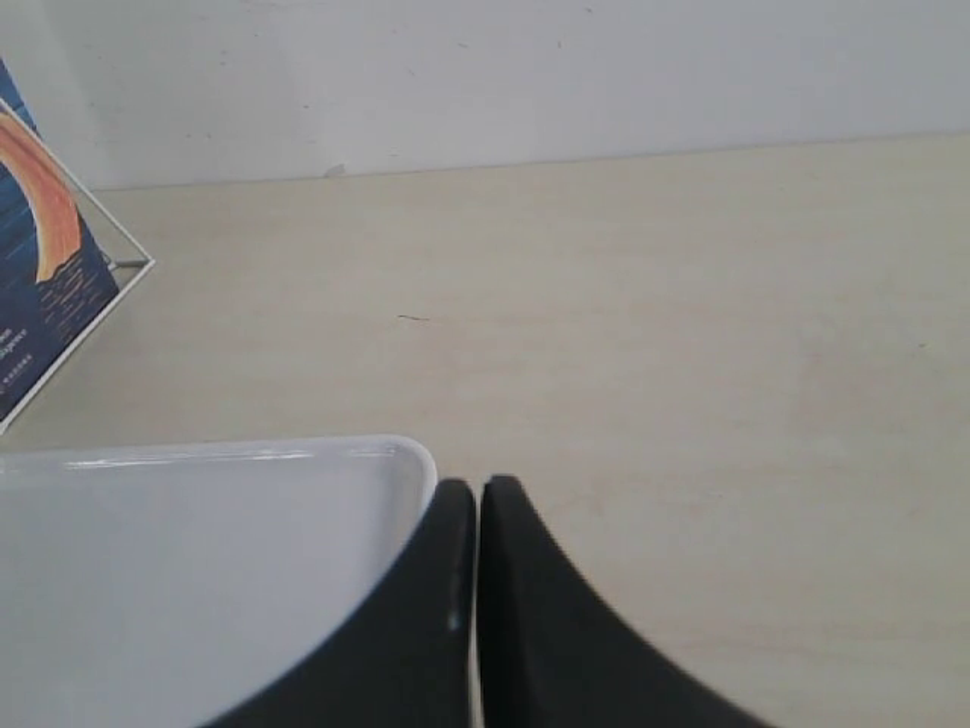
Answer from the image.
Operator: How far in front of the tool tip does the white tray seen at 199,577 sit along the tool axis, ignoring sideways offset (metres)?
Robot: 0.172 metres ahead.
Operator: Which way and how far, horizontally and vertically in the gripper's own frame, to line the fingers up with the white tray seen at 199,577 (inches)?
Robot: You'd move 4.8 inches left and 5.6 inches down.
